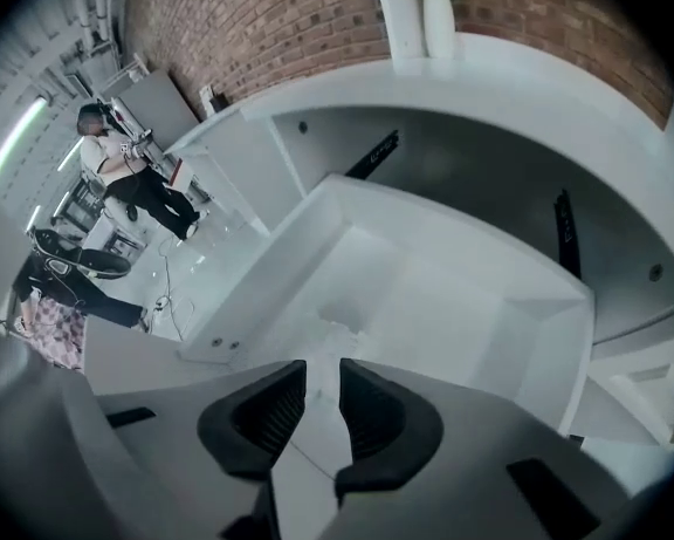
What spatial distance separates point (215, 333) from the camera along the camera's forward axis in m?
0.17

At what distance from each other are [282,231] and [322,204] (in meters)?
0.06

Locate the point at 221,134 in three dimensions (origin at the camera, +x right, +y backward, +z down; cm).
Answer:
(-40.4, -46.3, -48.9)

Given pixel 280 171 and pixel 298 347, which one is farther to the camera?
pixel 280 171

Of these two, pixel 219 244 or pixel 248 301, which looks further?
pixel 219 244

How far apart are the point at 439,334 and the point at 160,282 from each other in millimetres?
1934

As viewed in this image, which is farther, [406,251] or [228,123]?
[228,123]

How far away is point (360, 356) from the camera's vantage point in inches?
7.18

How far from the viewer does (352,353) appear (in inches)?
7.31

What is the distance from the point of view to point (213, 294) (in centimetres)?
93.4

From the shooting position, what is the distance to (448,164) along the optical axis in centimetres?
34.6

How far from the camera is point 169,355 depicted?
123mm

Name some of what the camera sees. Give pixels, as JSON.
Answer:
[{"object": "seated person", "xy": [129, 175]}, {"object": "white drawer", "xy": [537, 326]}]

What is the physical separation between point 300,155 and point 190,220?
1.80 metres

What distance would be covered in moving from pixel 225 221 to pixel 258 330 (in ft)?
4.87

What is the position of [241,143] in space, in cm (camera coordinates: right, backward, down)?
(-36.2, -54.2, -49.3)

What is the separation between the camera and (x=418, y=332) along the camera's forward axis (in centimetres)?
18.1

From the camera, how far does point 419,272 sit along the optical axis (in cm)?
20.8
